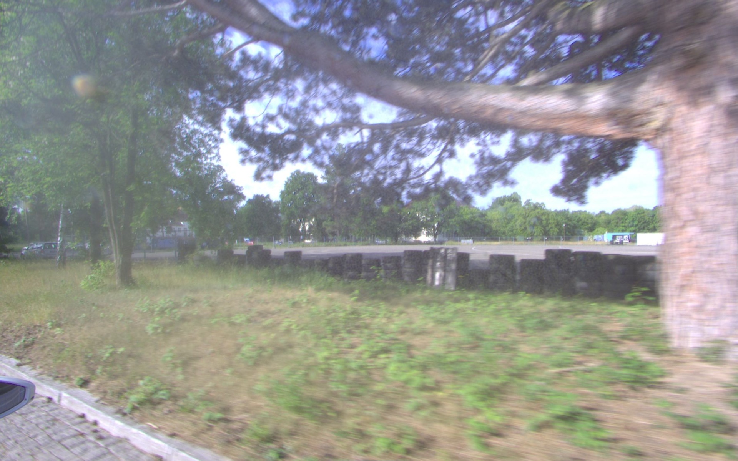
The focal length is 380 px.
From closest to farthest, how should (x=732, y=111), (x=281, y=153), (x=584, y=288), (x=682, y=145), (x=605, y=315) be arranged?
(x=732, y=111)
(x=682, y=145)
(x=605, y=315)
(x=584, y=288)
(x=281, y=153)

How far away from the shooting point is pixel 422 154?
10281mm

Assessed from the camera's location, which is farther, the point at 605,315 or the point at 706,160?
the point at 605,315

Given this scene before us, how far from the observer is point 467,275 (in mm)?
8996

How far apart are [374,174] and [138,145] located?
635 cm

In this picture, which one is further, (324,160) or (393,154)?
(324,160)

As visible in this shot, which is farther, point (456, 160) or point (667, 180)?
point (456, 160)

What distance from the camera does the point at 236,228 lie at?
1470 centimetres

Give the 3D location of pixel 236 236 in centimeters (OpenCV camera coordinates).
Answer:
(-506, -5, 1441)

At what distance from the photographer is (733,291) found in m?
3.05

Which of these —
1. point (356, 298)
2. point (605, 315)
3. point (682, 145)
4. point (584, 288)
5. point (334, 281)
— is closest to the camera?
point (682, 145)

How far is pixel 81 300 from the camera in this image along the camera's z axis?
7.61 m

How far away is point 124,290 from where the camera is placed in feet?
29.0

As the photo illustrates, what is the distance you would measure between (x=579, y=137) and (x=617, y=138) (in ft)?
1.32

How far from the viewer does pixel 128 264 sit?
970cm

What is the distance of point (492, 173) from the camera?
29.1 feet

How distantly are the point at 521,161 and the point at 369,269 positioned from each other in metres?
5.38

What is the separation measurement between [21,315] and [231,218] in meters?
8.48

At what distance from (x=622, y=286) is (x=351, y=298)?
6069mm

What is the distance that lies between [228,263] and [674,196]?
1274cm

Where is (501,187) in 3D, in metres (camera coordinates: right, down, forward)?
(3.30, -1.19, 9.42)

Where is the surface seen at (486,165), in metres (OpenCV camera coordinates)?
(2.96, -1.76, 9.60)

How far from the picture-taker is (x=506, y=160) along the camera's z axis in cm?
923
